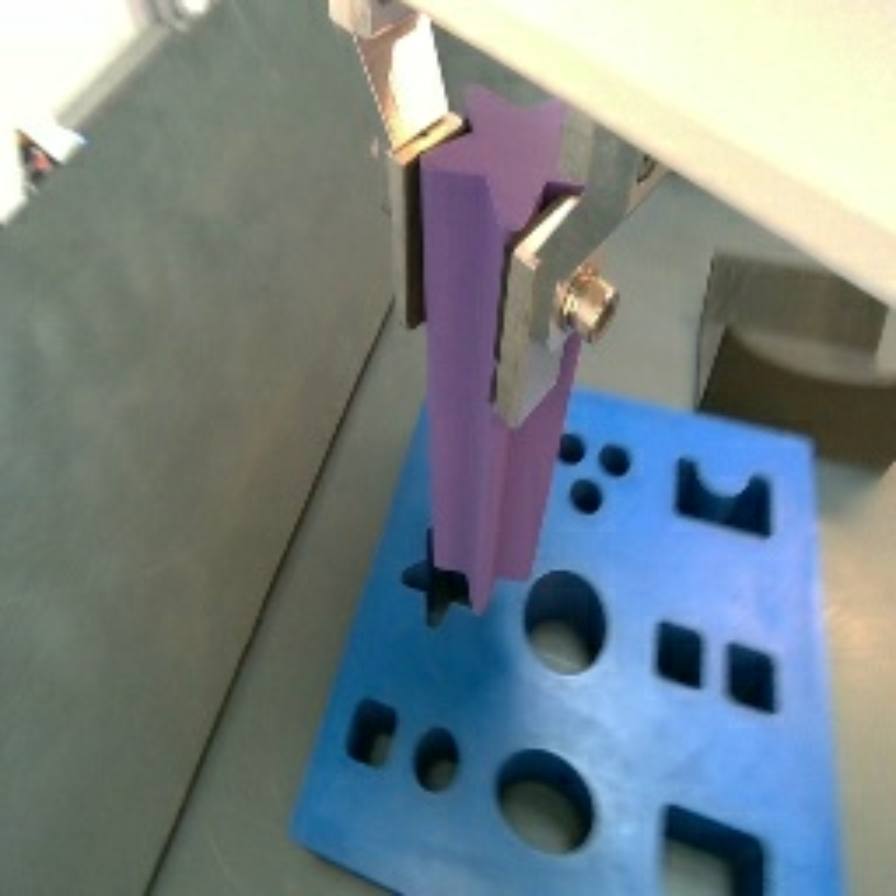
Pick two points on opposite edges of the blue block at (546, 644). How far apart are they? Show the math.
Real size ≈ 23.8 cm
Edge pixels: (348, 644), (824, 644)
Size in pixels = 824 − 348 = 476 px
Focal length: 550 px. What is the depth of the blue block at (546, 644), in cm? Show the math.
Distance from the camera = focal length × real size ÷ size in pixels = 550 × 23.8 ÷ 476 = 27.5 cm
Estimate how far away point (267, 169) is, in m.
0.410
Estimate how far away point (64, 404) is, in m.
0.295
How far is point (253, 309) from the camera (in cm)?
38.4
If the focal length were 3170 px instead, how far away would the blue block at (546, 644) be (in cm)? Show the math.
Distance from the camera = focal length × real size ÷ size in pixels = 3170 × 23.8 ÷ 476 = 158.5 cm
